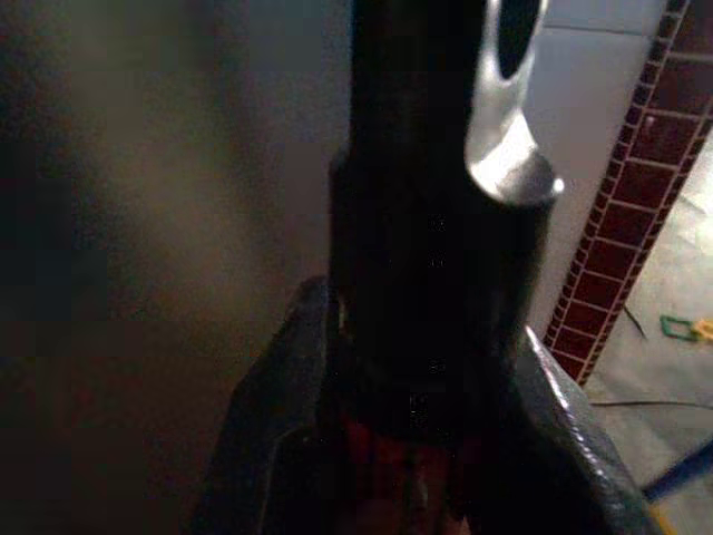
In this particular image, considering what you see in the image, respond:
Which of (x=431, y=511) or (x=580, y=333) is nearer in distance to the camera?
(x=431, y=511)

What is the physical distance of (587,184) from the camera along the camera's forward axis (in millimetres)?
496

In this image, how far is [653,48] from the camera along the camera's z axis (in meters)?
0.40

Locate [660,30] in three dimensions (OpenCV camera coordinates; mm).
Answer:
(257, -203, 390)

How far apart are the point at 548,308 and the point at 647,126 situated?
26.5cm

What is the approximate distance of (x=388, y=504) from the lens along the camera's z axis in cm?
6.9

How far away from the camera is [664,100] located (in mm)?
413

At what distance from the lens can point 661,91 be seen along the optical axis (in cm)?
41.1

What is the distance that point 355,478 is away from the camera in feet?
0.23

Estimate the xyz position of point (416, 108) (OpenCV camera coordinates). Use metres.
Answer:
(0.007, -0.020, 0.056)

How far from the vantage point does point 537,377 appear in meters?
0.06

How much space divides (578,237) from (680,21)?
0.757ft

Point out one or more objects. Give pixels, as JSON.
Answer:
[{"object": "red-and-black handle", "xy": [440, 223]}]

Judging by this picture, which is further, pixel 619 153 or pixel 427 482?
pixel 619 153

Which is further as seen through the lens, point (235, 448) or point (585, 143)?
point (585, 143)

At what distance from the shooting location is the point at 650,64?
40.5 centimetres
